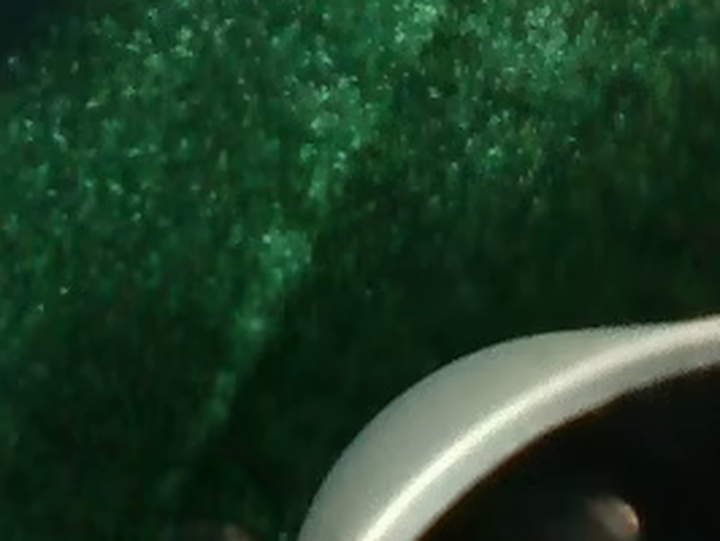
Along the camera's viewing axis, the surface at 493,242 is 7.8 inches out.
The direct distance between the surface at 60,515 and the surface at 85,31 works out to 2.2 inches.
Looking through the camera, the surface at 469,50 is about 7.9 inches away.
